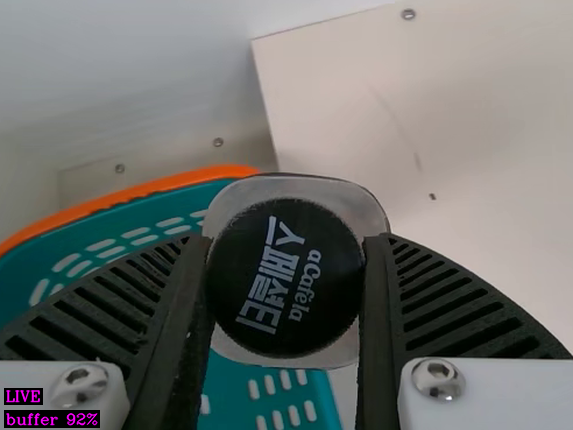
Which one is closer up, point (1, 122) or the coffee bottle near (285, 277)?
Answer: The coffee bottle near (285, 277)
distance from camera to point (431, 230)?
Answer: Approx. 38.7 cm
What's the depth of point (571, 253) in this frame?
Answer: Approx. 36.1 cm
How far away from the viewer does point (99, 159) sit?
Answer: Approx. 63.1 cm
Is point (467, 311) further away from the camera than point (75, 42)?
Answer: Nope
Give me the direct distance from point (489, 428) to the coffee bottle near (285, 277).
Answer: Approx. 5.9 cm
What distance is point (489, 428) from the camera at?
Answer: Approx. 5.9 cm
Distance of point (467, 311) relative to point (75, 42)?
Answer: Approx. 46.7 cm
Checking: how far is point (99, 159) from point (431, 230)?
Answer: Approx. 45.8 cm
